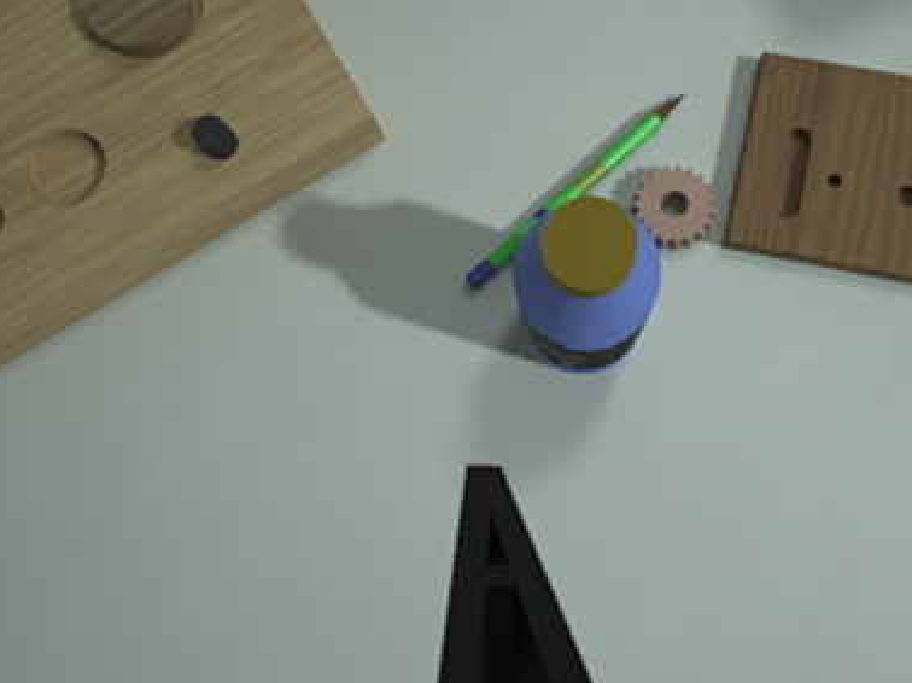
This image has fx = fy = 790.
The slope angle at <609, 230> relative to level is 0°.
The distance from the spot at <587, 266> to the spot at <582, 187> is 13 cm.
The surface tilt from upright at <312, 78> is 90°.
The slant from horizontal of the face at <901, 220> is 0°.
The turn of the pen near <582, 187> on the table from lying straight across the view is 41°.
